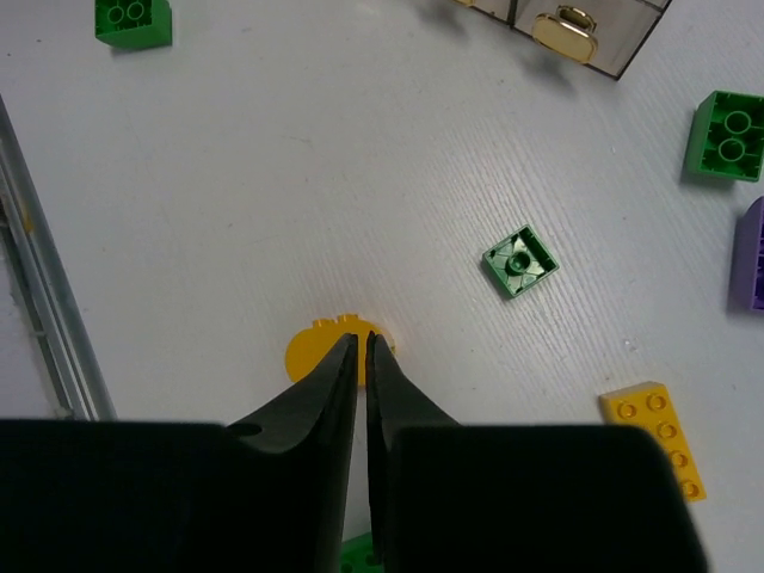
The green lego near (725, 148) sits 254 mm from the gripper's fingertips.
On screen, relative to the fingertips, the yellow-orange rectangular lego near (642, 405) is lower.
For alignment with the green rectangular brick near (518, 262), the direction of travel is right.
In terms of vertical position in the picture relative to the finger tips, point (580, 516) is further down.
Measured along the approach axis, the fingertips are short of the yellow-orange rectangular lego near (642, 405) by 34 mm.
